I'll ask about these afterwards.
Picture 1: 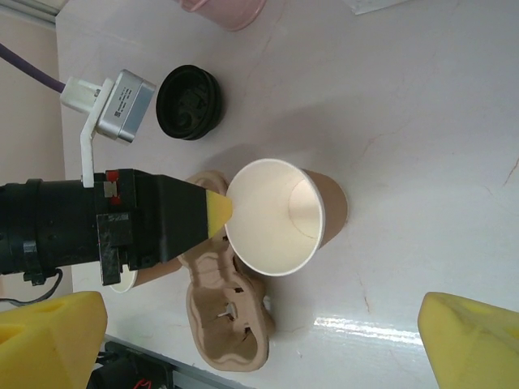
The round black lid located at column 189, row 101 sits 0.42 metres from the camera.
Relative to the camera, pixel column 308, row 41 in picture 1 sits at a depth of 0.32 metres.
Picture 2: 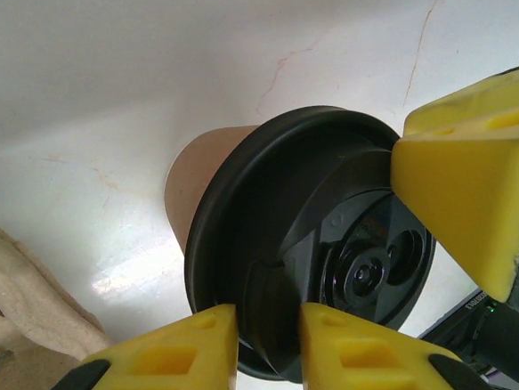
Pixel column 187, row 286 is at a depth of 0.10 metres.
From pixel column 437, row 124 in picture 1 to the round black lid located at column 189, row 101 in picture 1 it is 0.29 metres.
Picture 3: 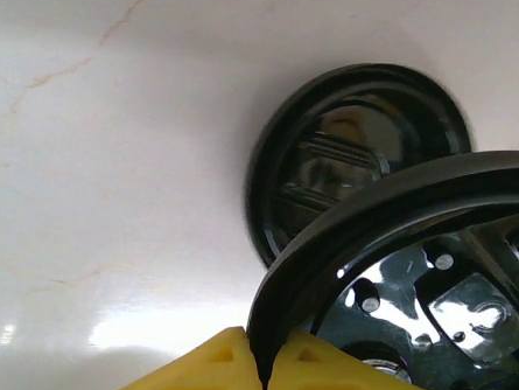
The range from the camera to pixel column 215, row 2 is 0.16 metres.
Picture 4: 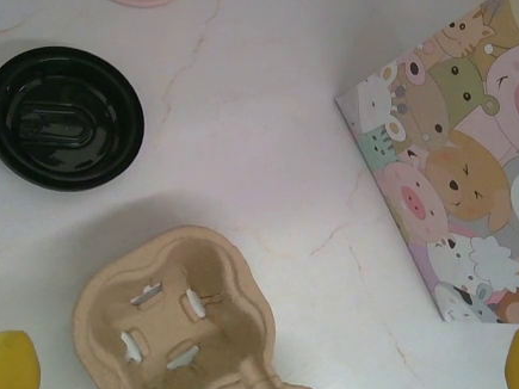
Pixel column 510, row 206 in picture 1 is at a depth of 0.22 metres.
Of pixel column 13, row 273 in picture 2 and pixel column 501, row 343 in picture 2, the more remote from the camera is pixel column 501, row 343 in picture 2.
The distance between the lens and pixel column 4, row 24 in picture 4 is 0.30 metres.
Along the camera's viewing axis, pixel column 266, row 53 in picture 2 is 0.18 metres out.
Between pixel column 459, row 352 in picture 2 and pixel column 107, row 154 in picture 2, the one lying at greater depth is pixel column 459, row 352 in picture 2.
